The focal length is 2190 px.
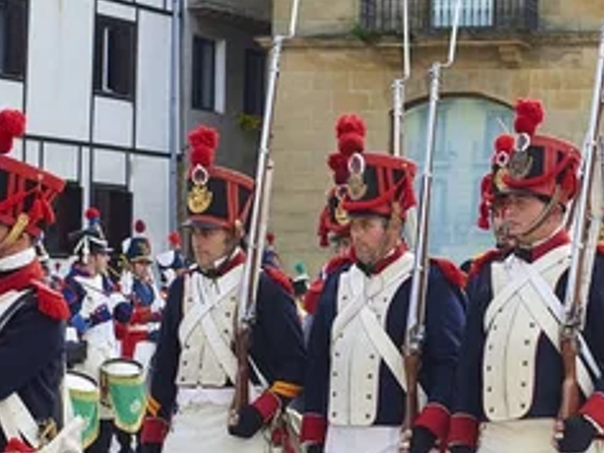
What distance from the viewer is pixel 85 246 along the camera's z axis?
61.7 ft

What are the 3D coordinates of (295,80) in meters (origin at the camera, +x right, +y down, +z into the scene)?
(-0.10, -2.48, 37.52)

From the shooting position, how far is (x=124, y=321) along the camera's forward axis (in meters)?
18.7

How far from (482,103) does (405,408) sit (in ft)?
92.6

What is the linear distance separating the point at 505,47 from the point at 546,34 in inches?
27.6

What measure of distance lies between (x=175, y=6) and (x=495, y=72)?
249 inches

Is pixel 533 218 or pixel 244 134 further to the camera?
pixel 244 134

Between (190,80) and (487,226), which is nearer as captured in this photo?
(487,226)

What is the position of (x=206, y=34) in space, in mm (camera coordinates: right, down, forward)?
(-1727, -3471, 40091)

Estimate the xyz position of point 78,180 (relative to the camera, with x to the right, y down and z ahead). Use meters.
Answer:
(-3.69, -0.76, 36.70)

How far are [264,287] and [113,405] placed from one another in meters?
8.59

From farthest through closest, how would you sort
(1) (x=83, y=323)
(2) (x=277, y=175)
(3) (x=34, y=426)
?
(2) (x=277, y=175)
(1) (x=83, y=323)
(3) (x=34, y=426)

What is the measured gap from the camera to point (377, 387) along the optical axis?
845 centimetres

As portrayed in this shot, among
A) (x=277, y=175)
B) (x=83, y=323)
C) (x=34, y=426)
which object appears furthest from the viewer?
(x=277, y=175)

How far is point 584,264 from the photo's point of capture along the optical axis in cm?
800

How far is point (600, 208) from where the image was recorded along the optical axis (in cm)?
820

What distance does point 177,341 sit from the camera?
8778 mm

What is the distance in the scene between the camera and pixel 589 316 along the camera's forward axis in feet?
26.4

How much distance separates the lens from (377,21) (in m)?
36.7

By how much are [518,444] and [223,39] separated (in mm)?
33038

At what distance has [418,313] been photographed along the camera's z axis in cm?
845

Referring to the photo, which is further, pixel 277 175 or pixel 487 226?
pixel 277 175

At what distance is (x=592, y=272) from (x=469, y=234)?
95.3ft
